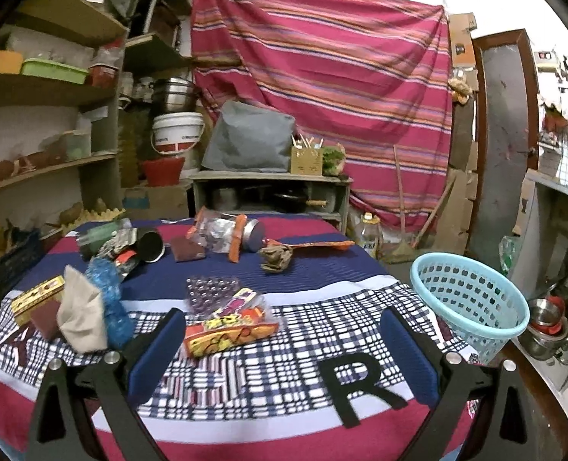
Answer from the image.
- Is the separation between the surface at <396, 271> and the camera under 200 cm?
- Yes.
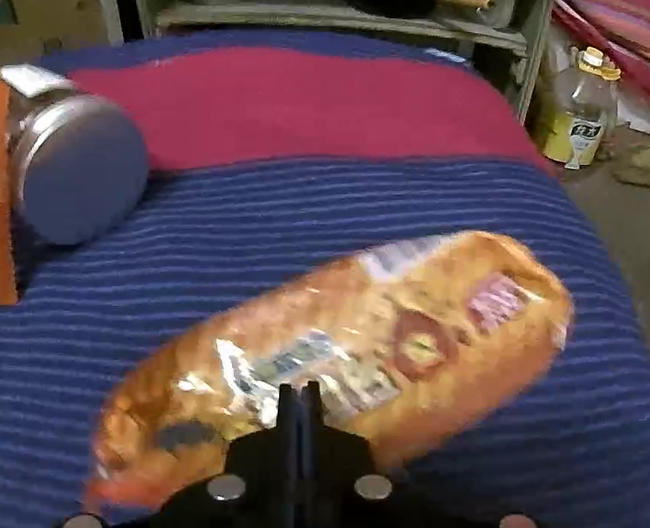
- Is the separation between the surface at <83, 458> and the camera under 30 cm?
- Yes.
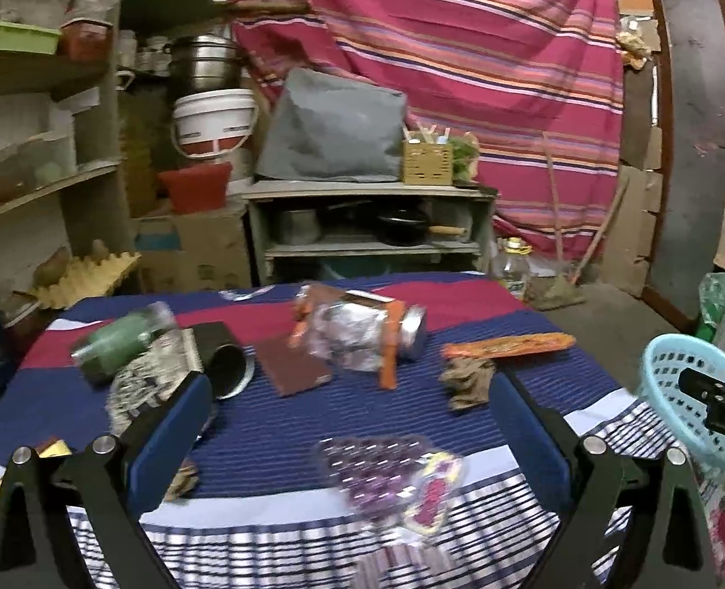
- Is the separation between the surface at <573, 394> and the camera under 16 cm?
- No.
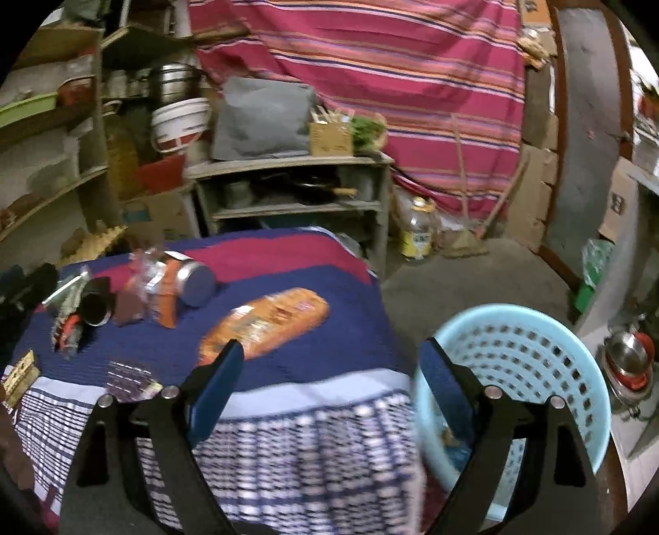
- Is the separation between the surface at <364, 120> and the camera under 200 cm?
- Yes.
